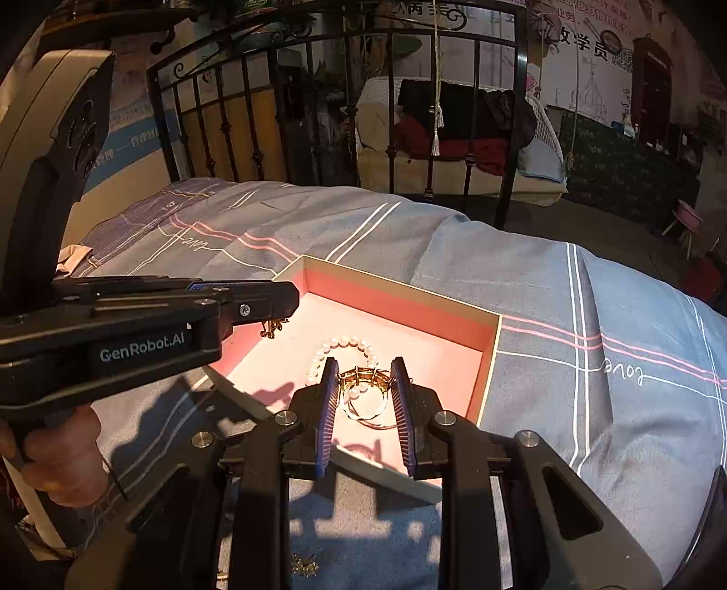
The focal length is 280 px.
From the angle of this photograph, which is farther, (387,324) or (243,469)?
(387,324)

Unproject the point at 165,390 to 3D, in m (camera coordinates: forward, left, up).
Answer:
(0.196, 0.178, -0.088)

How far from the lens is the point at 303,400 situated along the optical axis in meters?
0.088

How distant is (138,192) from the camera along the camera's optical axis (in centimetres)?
78.1

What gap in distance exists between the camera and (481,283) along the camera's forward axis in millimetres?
303

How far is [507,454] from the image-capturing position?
61 mm

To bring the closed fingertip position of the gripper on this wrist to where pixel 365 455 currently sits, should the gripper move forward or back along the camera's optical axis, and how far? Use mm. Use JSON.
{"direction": "forward", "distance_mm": 47}

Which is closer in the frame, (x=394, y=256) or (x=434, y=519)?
(x=434, y=519)

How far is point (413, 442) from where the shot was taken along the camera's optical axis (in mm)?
69

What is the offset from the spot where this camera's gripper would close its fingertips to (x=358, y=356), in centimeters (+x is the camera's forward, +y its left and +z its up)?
(11.3, 0.5, -1.9)

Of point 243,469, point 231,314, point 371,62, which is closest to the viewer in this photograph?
point 243,469

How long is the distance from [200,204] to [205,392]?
0.458 meters

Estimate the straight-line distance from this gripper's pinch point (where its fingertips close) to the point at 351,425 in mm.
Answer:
91

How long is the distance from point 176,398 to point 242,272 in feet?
0.586

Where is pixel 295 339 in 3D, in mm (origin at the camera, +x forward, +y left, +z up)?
(257, 63, -44)

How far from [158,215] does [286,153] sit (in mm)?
459

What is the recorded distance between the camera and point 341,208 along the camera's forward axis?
42.9 centimetres

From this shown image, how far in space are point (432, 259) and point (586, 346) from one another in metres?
0.213

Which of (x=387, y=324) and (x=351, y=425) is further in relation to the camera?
(x=387, y=324)

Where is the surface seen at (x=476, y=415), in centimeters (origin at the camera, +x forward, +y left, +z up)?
(15.3, -7.2, -7.7)

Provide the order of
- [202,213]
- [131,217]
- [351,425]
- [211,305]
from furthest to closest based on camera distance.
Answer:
[131,217] > [202,213] > [351,425] > [211,305]

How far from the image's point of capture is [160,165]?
842 millimetres

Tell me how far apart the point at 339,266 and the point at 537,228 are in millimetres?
1555

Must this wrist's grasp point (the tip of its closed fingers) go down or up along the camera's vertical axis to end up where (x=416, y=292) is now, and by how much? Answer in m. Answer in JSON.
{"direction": "up", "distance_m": 0.037}

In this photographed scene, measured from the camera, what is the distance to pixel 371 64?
139.4cm

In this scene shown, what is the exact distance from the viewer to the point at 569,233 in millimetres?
1343

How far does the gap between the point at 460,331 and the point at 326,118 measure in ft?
7.145
